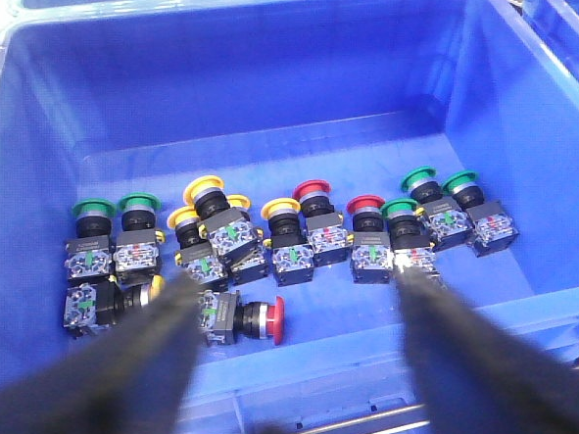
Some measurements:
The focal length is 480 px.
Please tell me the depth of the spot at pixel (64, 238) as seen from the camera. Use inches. Depth: 16.7 inches.
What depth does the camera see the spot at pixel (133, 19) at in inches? Close to 15.6 inches.
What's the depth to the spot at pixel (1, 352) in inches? Maybe 11.5 inches.
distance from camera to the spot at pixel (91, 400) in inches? 2.8 inches.
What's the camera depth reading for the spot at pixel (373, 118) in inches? The depth is 21.7 inches.
